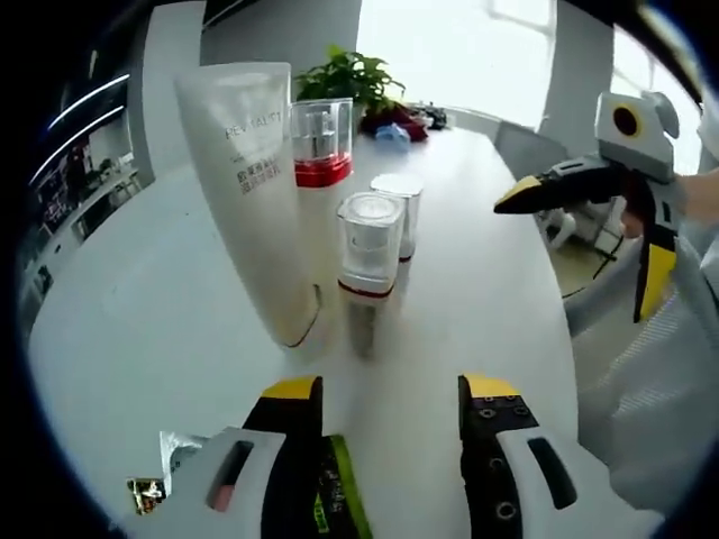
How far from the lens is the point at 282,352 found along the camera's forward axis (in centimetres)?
17.2

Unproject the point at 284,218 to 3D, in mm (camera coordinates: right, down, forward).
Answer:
(-44, -26, 99)

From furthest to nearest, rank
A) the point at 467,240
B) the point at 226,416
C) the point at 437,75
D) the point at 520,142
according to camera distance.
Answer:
the point at 437,75, the point at 520,142, the point at 467,240, the point at 226,416

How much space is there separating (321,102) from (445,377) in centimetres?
20.1

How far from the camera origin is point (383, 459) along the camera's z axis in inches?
4.76

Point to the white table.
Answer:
[135,326]

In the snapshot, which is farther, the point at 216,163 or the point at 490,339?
the point at 490,339

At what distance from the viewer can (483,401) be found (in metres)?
0.081

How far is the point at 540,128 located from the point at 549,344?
2143 millimetres

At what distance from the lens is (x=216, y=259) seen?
24.2cm

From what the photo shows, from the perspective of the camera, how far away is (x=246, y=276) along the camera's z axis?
0.096 m

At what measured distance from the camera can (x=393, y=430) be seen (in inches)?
5.39

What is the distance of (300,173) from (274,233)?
41mm

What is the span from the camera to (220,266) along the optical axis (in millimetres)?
233

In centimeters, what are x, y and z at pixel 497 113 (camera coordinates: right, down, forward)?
(97.6, -139.6, 151.4)

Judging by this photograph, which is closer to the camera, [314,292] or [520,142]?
[314,292]

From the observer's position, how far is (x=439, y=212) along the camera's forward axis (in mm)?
354

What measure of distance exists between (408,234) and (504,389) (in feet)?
0.308
